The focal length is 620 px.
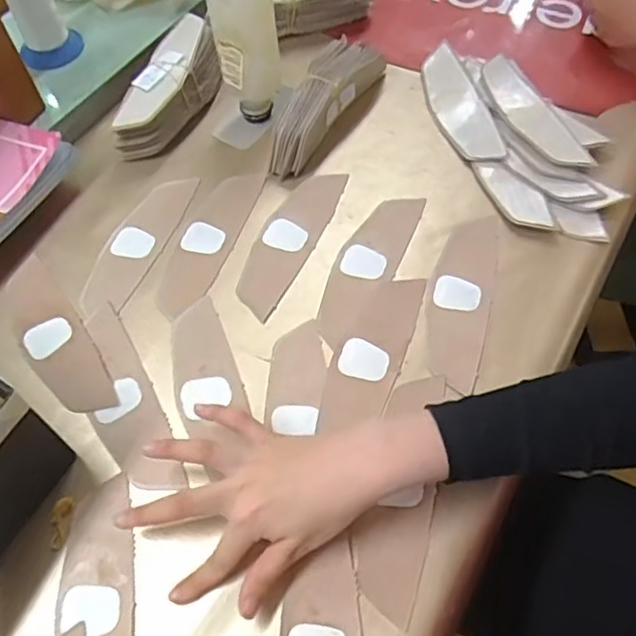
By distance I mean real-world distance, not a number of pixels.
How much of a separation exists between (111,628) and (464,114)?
54.0 cm

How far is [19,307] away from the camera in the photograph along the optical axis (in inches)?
21.37

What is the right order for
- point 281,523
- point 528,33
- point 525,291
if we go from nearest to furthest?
point 281,523 → point 525,291 → point 528,33

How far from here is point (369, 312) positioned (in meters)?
0.529

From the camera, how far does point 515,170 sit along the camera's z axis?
1.920ft

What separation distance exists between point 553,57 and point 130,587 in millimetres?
656

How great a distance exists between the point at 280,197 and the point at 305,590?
0.346 m

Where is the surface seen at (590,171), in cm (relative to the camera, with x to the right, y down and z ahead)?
(24.8, -13.4, 57.2)

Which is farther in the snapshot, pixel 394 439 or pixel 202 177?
pixel 202 177

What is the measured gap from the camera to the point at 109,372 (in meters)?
0.503

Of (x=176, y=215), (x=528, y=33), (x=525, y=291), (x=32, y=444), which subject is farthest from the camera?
(x=528, y=33)

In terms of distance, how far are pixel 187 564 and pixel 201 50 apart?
0.484 metres

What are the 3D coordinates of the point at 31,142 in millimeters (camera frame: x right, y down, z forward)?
(-269, -165, 580)

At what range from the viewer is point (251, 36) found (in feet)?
1.835

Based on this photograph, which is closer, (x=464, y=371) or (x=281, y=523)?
(x=281, y=523)

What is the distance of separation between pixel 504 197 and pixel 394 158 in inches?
4.50

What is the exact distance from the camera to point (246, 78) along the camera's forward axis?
0.591 m

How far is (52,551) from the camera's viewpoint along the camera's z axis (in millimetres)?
437

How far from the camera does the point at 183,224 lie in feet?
1.920

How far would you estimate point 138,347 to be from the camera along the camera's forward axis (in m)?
0.517

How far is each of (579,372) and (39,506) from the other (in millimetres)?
391

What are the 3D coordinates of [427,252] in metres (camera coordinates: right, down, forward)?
(0.098, -0.059, 0.564)

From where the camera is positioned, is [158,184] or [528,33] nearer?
[158,184]
